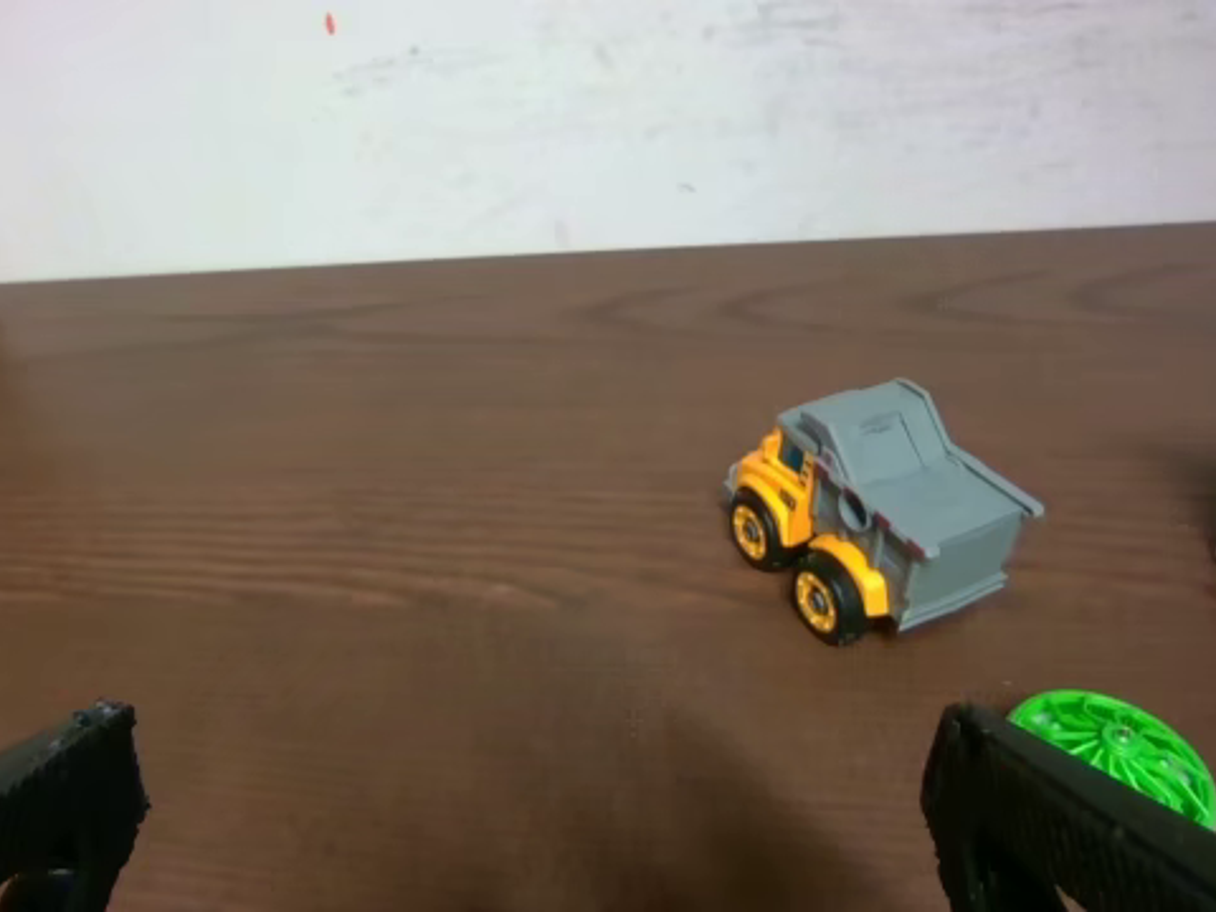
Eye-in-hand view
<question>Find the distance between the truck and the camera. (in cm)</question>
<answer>The camera depth at the truck is 26.6 cm.</answer>
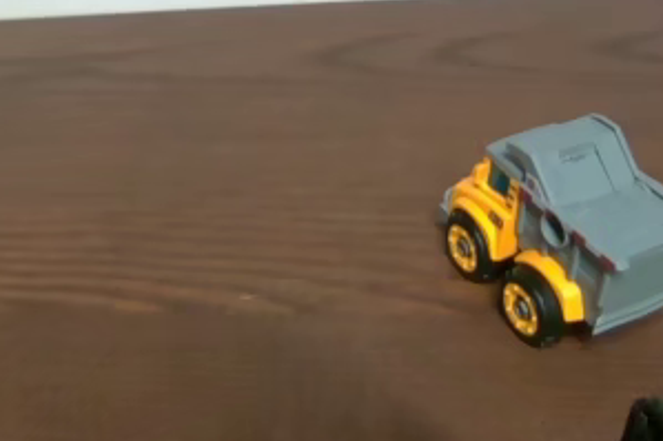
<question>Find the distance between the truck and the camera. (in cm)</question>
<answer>The camera depth at the truck is 26.6 cm.</answer>
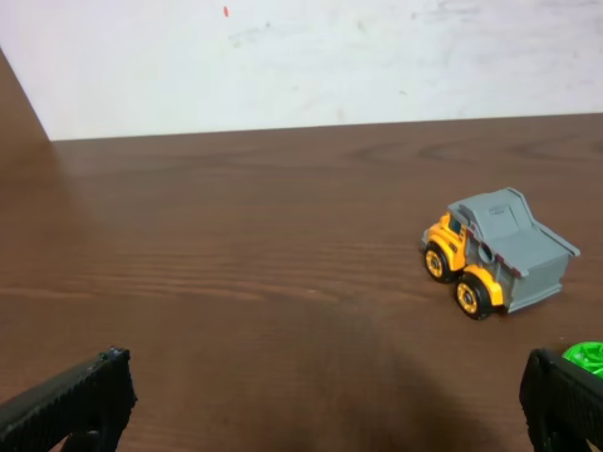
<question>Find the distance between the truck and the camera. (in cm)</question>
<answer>The camera depth at the truck is 26.6 cm.</answer>
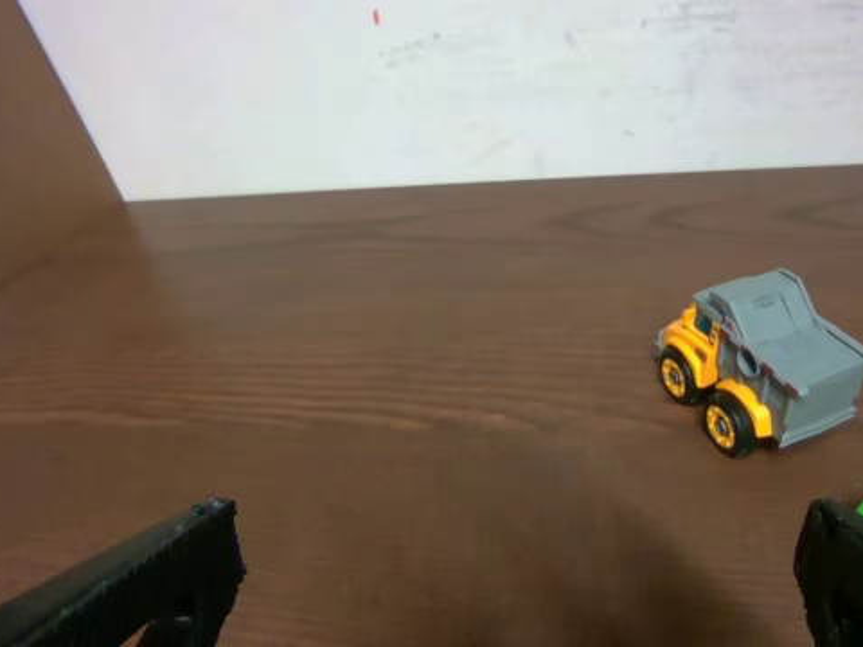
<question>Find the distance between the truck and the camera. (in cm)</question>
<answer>The camera depth at the truck is 26.7 cm.</answer>
